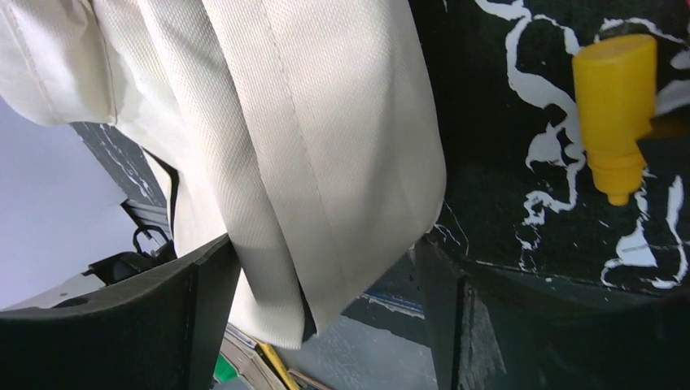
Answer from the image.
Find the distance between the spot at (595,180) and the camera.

13.3 cm

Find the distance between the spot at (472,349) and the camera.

8.5 cm

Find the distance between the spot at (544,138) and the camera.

14.9 cm

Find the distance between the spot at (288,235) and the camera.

12.1 cm

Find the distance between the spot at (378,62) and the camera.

10.9 cm

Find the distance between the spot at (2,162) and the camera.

58.0 cm

